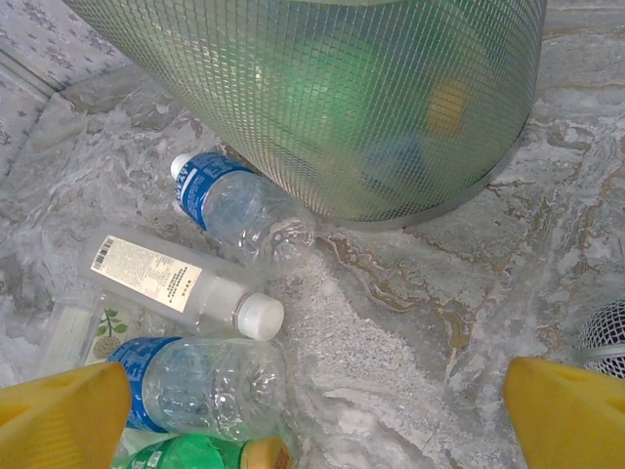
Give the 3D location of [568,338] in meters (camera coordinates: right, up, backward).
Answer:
(0.140, -0.057, -0.207)

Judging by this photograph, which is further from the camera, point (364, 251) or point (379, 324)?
point (364, 251)

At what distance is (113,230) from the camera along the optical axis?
1.102 ft

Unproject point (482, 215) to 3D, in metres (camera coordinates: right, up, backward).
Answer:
(0.114, 0.013, -0.257)

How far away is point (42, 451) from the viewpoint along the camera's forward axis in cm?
6.6

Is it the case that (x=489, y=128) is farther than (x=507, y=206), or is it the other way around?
(x=507, y=206)

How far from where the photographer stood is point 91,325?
12.33 inches

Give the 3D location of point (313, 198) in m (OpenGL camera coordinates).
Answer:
(0.000, 0.025, -0.267)

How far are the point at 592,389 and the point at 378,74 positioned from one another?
4.95 inches

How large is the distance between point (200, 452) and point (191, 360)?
0.055 metres

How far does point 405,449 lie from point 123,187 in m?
0.416

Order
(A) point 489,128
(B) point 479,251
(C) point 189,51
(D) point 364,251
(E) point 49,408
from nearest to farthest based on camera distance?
(E) point 49,408
(C) point 189,51
(A) point 489,128
(B) point 479,251
(D) point 364,251

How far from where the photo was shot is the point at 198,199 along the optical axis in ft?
0.977

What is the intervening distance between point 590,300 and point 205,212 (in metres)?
0.258

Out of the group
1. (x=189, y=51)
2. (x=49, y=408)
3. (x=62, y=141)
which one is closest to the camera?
(x=49, y=408)

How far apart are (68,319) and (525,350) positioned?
345 millimetres

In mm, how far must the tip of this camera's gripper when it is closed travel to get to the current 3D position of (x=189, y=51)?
127

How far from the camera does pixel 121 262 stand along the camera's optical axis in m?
0.310

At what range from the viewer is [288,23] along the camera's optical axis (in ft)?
0.413

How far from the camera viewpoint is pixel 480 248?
24.8 cm

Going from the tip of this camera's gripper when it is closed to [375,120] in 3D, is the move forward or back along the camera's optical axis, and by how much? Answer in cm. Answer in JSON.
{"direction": "forward", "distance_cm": 8.3}

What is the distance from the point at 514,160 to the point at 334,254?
143 millimetres

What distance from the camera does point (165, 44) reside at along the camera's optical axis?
5.72 inches

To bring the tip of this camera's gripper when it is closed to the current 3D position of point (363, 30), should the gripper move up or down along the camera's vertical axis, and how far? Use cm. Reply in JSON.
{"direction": "up", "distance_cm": 10.6}

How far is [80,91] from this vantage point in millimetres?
642

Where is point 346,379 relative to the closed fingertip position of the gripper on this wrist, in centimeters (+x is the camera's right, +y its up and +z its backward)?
(2.0, -6.0, -15.7)

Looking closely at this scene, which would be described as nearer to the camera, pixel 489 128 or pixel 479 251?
pixel 489 128
